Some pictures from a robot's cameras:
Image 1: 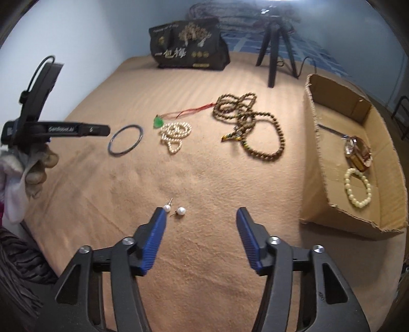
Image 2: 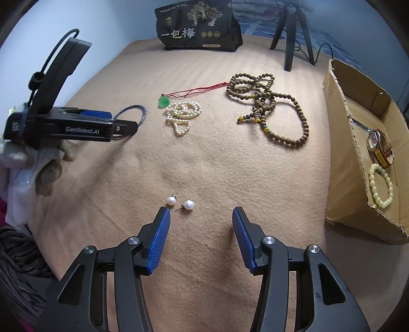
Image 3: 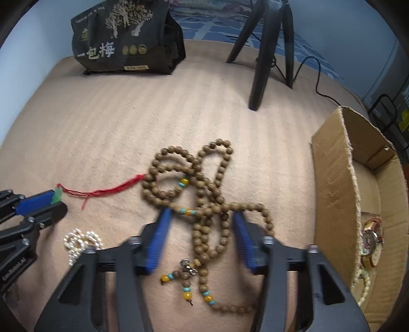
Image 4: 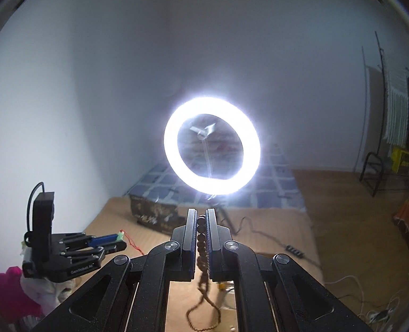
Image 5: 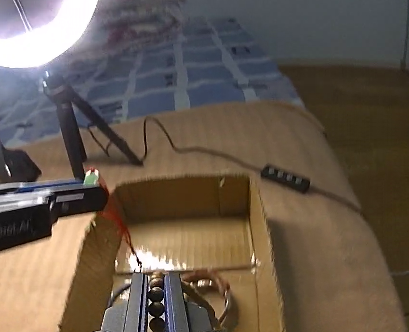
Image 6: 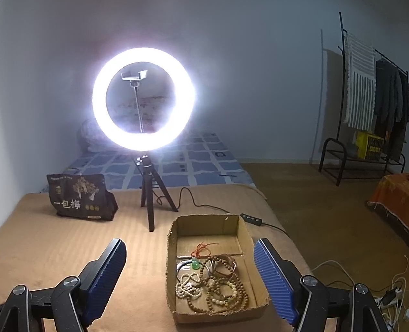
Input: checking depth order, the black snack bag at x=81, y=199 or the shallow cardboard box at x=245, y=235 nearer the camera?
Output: shallow cardboard box
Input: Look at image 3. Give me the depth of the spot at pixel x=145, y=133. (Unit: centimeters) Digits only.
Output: 15.0
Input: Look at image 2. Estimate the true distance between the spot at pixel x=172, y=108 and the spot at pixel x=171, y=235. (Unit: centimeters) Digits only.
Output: 15.7
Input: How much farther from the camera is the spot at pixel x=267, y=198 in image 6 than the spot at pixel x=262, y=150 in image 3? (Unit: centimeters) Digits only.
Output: 119.0
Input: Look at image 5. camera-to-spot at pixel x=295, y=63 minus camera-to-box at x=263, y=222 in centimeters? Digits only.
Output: 135.2
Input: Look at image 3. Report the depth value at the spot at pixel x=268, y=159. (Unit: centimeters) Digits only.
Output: 14.2
